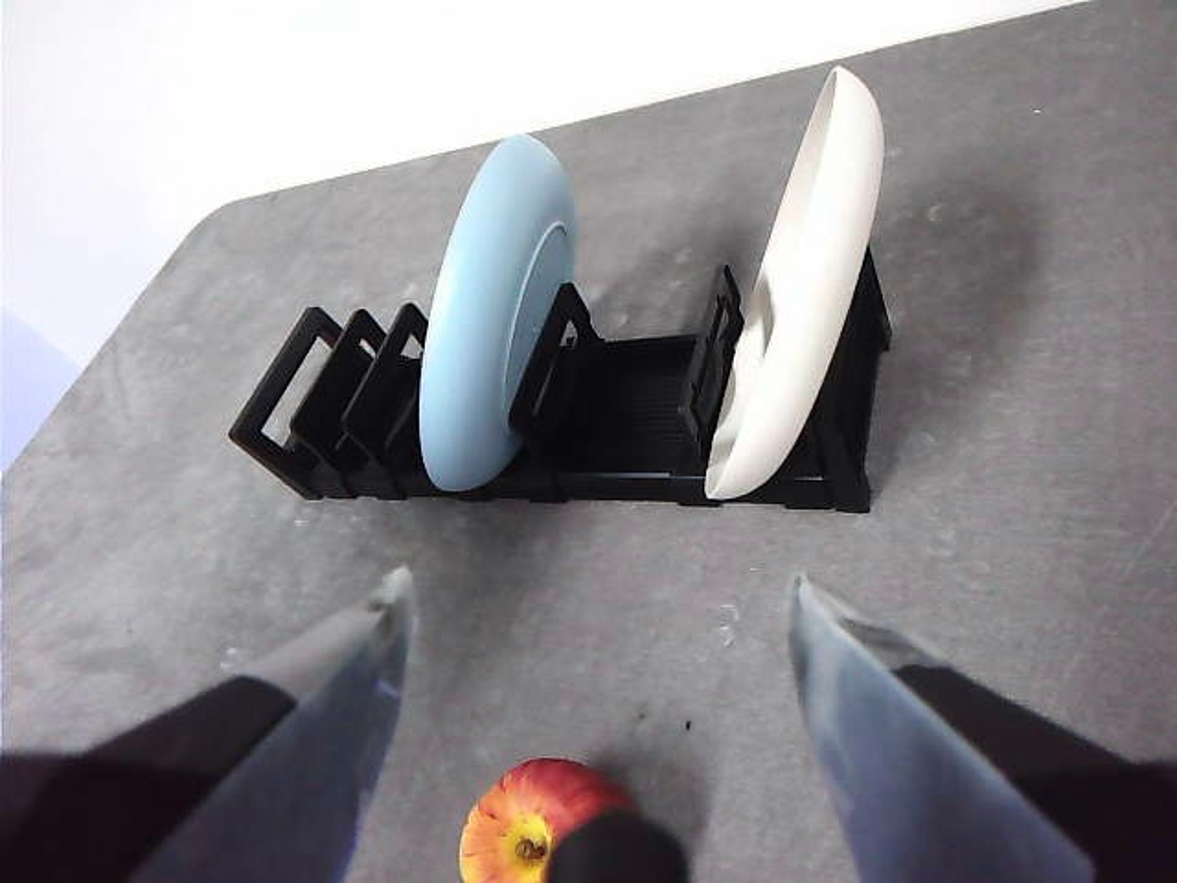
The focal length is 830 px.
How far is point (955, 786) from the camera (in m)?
0.084
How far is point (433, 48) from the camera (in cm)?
76.1
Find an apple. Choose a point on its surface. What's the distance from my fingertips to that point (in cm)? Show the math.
Where the fingertips would meet: pixel (602, 599), depth ≈ 13.4 cm
Apple: pixel (541, 799), depth ≈ 32.6 cm
Forward = object depth - fingertip depth = 32.6 - 13.4 = 19.2 cm
Right of the fingertips ≈ -2.4 cm
Down from the fingertips ≈ 11.5 cm
Distance = √(forward² + right² + down²) = √(19.2² + (-2.4)² + 11.5²) = 22.5 cm
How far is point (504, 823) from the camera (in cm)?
32.8
